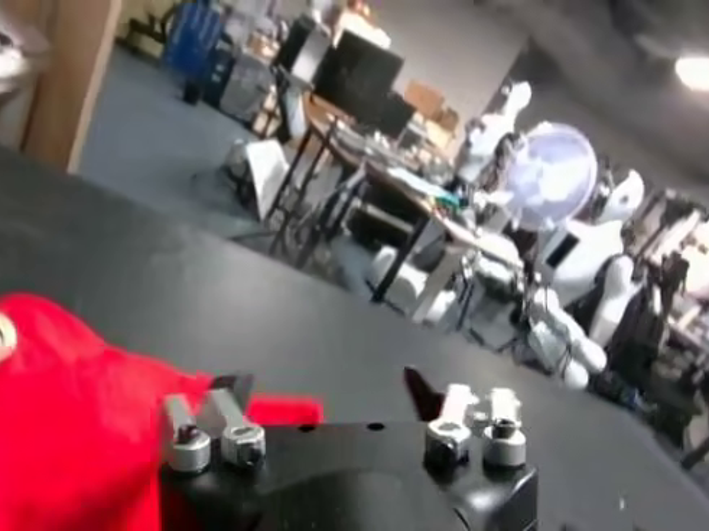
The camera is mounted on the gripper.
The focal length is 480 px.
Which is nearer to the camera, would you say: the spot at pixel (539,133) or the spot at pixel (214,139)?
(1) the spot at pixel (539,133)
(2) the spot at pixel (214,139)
1

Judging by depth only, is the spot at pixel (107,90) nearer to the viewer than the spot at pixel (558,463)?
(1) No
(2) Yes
1

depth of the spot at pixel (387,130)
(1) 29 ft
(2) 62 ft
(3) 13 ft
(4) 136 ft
3

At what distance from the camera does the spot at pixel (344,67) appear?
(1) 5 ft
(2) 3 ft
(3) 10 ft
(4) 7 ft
4

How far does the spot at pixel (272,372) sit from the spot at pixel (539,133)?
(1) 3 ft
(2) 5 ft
2

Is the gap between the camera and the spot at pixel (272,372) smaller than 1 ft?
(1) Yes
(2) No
2

